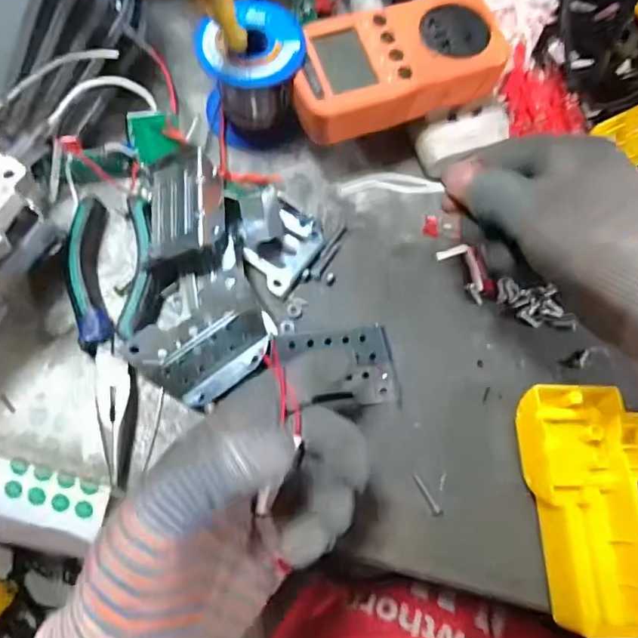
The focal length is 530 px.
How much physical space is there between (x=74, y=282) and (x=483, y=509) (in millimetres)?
254

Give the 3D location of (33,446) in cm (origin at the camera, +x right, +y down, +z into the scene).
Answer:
(-15.2, 6.8, 28.0)

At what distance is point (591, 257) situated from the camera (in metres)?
0.210

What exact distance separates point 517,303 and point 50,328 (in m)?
0.275

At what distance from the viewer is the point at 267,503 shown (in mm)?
220

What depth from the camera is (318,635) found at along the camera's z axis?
0.436 metres

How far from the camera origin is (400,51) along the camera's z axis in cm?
30.2

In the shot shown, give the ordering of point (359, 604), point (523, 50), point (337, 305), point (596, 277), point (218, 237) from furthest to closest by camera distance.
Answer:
point (359, 604) > point (523, 50) > point (337, 305) > point (218, 237) > point (596, 277)

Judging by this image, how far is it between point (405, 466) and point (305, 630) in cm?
23.6

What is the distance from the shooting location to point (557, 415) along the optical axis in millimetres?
296

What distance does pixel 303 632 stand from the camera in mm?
440

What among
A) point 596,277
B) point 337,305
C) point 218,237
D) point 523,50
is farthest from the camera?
point 523,50

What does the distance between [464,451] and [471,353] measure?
0.184ft

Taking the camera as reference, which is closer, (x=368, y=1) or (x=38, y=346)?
(x=38, y=346)

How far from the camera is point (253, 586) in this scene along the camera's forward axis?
0.218 metres

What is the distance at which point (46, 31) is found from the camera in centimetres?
26.6

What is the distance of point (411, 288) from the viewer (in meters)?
0.326

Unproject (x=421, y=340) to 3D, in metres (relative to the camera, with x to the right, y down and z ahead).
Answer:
(0.061, 0.013, 0.316)

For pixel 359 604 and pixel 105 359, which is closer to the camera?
pixel 105 359

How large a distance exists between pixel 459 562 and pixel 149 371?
19.0 centimetres

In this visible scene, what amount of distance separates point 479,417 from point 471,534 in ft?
0.202

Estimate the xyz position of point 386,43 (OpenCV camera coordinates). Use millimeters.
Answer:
(40, -162, 304)

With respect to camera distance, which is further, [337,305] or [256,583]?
[337,305]
